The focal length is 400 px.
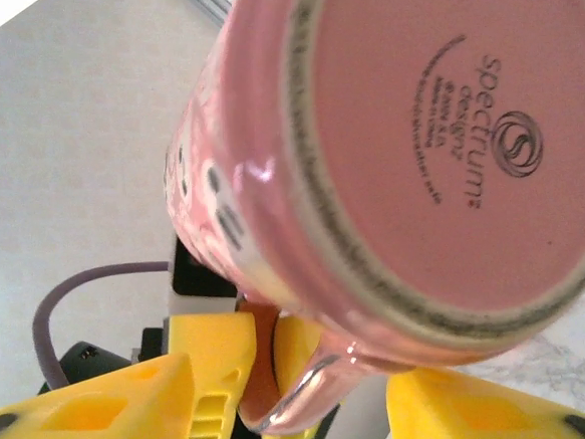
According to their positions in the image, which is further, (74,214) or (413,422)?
(74,214)

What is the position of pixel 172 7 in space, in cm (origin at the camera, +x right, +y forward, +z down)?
(-22.2, 72.1, -38.9)

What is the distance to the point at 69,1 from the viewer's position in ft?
2.182

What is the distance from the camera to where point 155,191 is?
2.190ft

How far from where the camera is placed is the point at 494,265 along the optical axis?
6.4 centimetres

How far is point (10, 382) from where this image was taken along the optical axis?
1.874ft

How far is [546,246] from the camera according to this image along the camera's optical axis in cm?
6.7

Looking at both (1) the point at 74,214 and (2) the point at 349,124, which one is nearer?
(2) the point at 349,124

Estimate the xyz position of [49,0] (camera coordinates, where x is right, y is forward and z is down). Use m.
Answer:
(-0.407, 0.655, -0.367)

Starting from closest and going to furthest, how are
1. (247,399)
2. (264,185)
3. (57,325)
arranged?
(264,185)
(247,399)
(57,325)

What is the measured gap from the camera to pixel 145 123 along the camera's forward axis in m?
0.678

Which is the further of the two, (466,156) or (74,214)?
(74,214)

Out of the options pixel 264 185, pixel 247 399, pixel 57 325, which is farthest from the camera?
pixel 57 325

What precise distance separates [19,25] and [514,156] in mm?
805

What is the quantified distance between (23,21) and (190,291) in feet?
2.365

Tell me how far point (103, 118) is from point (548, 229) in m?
0.713

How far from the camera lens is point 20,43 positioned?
632 millimetres

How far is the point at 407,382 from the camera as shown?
7.8cm

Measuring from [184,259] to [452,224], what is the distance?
110 mm

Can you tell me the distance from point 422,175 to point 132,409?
0.061m

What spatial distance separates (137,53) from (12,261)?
40.1cm

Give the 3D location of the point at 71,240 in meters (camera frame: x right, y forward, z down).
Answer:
(-0.351, 0.619, 0.034)

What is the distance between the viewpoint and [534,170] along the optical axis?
0.225ft
